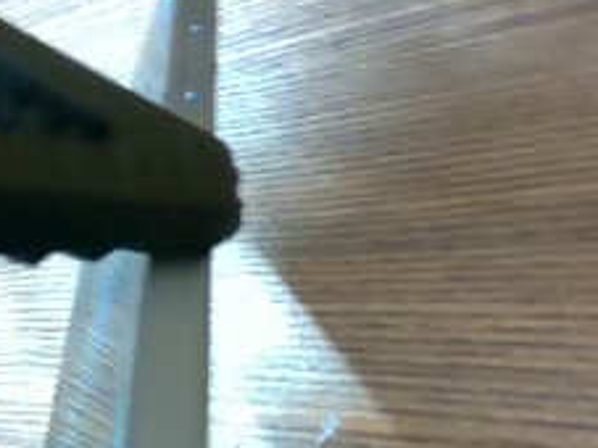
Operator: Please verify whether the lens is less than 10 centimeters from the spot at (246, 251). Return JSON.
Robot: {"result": false}
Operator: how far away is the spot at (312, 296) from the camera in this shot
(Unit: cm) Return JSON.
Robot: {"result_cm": 21.4}
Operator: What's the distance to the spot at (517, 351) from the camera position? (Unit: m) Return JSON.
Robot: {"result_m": 0.190}
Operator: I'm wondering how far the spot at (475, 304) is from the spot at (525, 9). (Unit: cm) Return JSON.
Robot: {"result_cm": 6.5}
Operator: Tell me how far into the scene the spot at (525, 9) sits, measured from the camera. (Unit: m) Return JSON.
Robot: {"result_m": 0.203}
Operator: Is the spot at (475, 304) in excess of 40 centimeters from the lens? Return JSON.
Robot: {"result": false}
